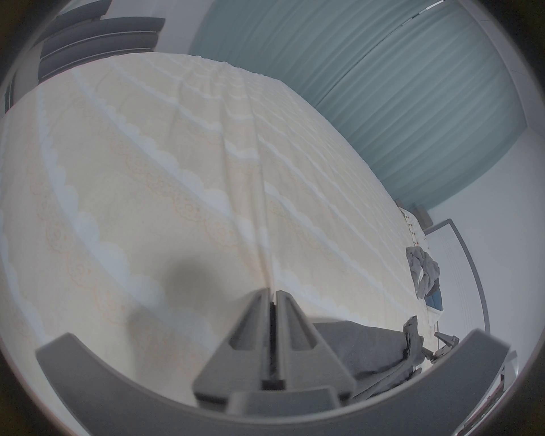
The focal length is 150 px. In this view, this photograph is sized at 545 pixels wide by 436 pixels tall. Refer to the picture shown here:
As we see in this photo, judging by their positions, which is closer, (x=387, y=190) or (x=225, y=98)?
(x=225, y=98)

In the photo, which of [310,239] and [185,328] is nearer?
[185,328]

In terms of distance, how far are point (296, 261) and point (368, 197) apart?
0.435 m

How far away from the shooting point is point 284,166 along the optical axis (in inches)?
8.16

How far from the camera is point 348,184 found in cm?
35.9

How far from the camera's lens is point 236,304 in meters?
0.089

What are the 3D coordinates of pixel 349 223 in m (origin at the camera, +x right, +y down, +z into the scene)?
(0.140, 0.010, 0.249)

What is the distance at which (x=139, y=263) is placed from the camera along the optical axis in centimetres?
6.7

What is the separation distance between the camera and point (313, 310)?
121 mm

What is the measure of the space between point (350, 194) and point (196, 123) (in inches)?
13.46

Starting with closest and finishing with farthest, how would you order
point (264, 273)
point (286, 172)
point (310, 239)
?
point (264, 273) < point (310, 239) < point (286, 172)

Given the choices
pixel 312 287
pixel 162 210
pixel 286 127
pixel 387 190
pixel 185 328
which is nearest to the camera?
pixel 185 328

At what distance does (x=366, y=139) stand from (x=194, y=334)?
1.610 meters

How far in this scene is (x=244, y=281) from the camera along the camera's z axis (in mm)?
99

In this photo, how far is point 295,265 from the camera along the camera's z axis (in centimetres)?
13.5

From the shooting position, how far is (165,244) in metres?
0.081

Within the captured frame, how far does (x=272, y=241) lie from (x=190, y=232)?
6.9cm

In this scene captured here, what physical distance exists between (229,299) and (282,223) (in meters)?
0.089

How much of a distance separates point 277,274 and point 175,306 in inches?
3.12

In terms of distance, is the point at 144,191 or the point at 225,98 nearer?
the point at 144,191

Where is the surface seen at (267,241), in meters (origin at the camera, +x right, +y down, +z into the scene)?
(-0.004, 0.021, 0.129)

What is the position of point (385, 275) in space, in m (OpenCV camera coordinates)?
(0.243, 0.124, 0.255)

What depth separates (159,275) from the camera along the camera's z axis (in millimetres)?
71
